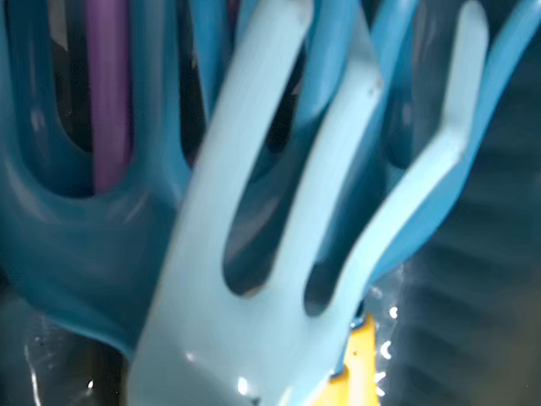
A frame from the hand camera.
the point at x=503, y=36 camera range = 11 cm
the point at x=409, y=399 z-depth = 16 cm
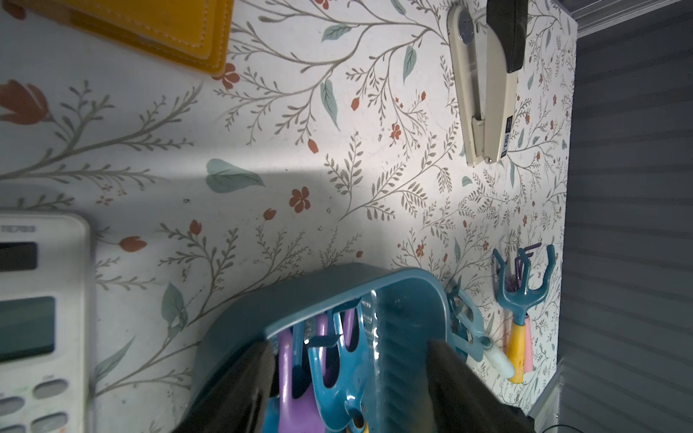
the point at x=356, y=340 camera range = 19 cm
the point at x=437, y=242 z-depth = 26 cm
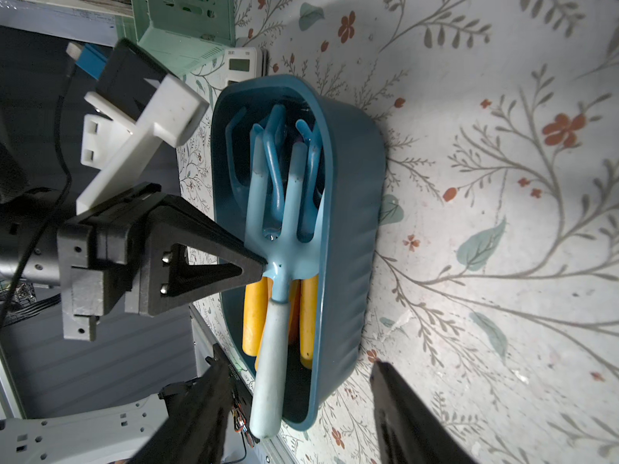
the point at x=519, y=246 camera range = 13 cm
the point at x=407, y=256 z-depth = 18 cm
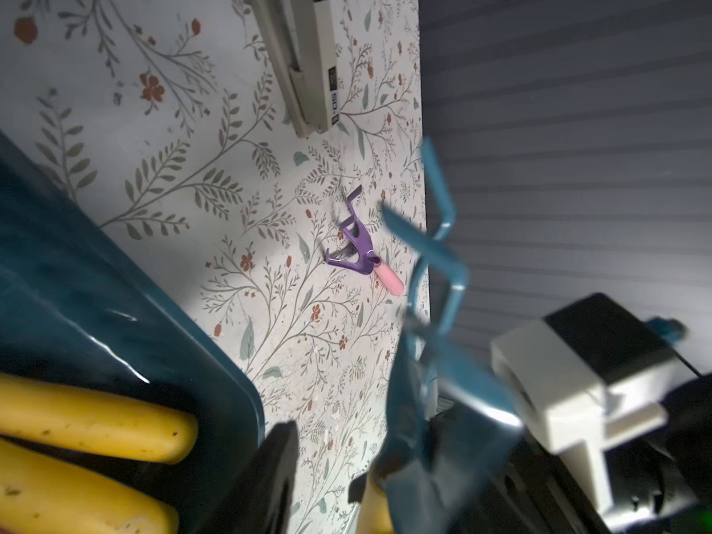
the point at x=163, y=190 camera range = 17 cm
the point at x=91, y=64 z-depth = 14 cm
